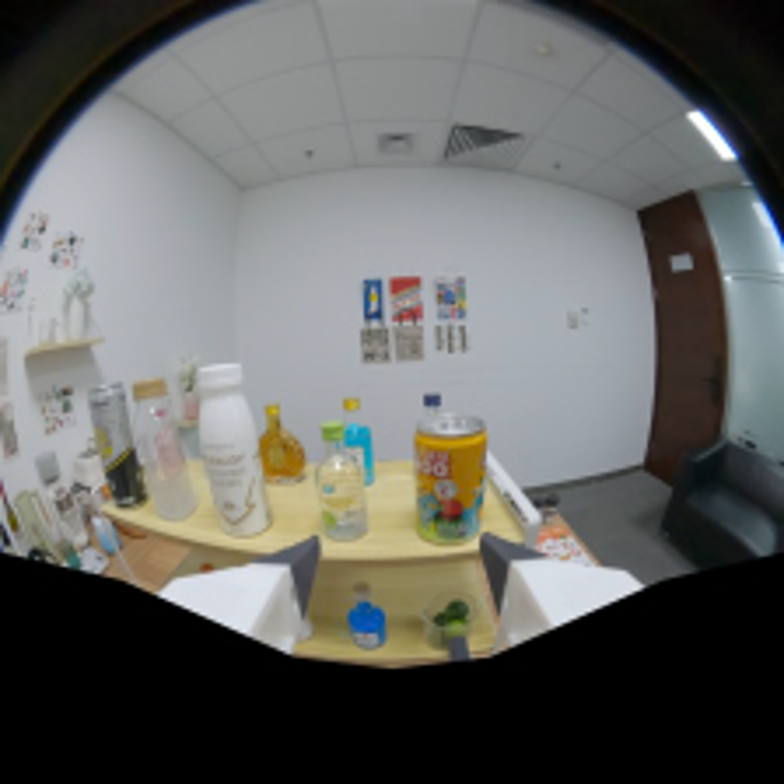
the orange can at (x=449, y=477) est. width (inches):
2
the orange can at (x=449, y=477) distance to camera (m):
0.20
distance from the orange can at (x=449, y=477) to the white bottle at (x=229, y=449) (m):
0.17
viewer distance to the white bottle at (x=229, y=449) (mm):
213
